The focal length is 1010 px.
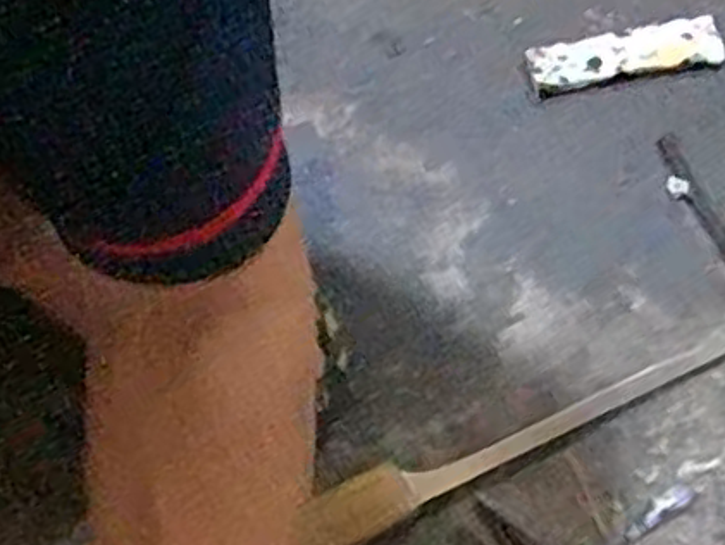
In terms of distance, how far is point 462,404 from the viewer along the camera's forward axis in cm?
57.3

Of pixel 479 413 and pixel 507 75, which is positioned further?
pixel 507 75

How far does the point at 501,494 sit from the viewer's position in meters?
0.555

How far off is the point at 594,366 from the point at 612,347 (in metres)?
0.016

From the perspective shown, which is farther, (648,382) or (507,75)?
(507,75)

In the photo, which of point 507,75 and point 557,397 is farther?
point 507,75

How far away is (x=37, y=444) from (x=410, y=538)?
0.206 metres

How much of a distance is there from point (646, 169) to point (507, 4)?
0.160m

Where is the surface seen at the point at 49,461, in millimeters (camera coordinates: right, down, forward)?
(-165, 100, 564)

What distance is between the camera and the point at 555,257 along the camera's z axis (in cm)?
60.4

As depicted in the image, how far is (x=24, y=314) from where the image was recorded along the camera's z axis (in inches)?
22.30

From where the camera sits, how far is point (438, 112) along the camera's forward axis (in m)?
0.668

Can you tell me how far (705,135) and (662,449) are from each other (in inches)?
8.09

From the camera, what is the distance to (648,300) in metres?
0.585

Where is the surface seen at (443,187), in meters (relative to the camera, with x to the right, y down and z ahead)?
(0.053, -0.054, 0.639)

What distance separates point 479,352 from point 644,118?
7.52 inches

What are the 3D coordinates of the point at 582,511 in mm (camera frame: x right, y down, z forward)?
(120, 129, 545)

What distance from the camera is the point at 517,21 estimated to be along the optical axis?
2.238 ft

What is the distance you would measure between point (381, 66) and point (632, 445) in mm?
309

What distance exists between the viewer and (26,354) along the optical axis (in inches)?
22.33

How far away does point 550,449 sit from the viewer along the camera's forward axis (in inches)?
22.10
